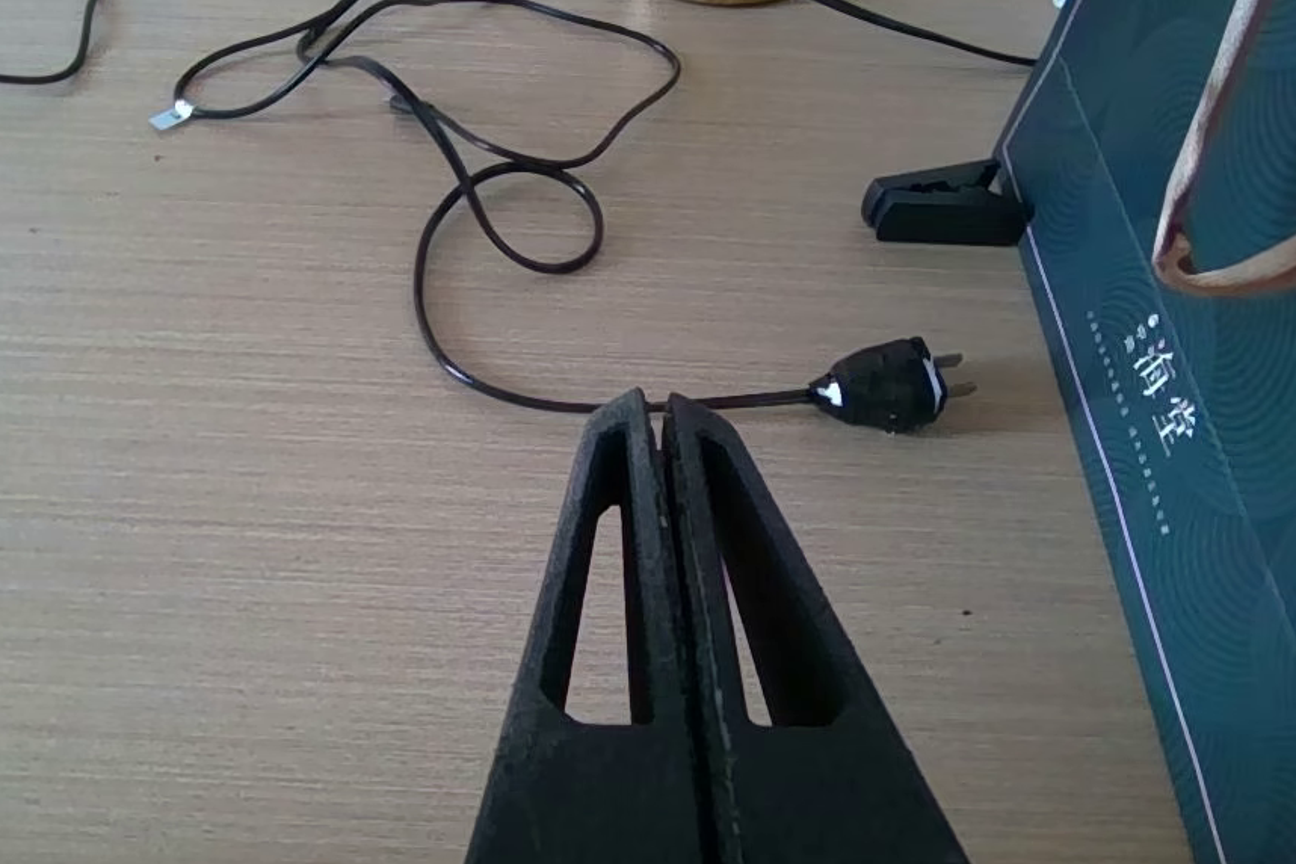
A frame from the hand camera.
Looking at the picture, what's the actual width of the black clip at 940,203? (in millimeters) Roughly 34 millimeters
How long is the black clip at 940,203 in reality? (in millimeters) Roughly 71 millimeters
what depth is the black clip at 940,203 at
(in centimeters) Roughly 42.0 centimeters
